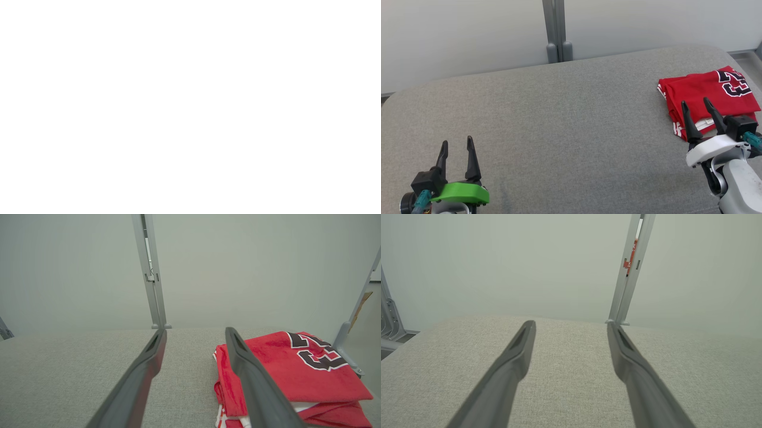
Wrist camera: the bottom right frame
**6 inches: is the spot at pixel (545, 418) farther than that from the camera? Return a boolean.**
true

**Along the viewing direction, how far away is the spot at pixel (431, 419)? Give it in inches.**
8.1 inches

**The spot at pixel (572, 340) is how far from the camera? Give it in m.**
0.376 meters

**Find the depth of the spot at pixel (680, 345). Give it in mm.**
411 millimeters

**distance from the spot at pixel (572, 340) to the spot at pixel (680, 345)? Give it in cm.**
24.9 centimeters

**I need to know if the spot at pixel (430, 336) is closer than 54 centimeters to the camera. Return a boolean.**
true

